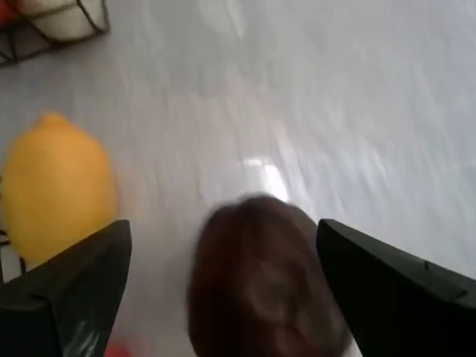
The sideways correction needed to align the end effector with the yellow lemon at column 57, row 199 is 2.8 in to the left.
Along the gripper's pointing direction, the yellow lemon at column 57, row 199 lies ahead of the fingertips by 1.3 in.
